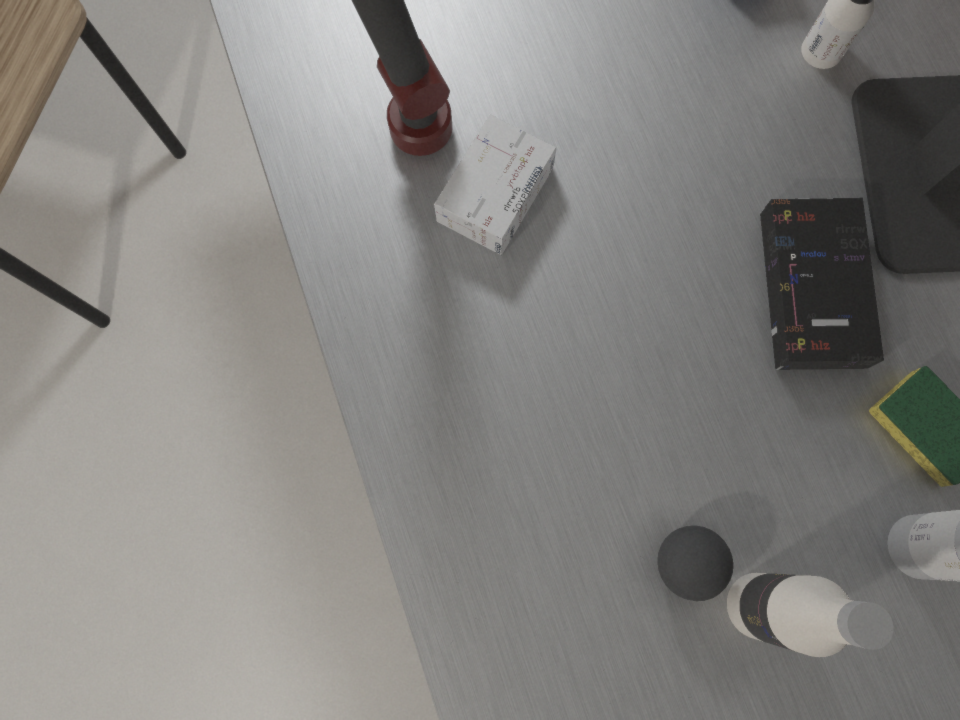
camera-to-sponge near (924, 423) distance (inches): 30.6
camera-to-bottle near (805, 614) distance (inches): 23.8
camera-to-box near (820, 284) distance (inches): 31.5
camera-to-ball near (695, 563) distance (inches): 28.0
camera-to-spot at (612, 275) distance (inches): 33.2
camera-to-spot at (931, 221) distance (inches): 33.2
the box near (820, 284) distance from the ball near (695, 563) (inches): 11.9
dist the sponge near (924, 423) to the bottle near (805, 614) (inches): 11.1
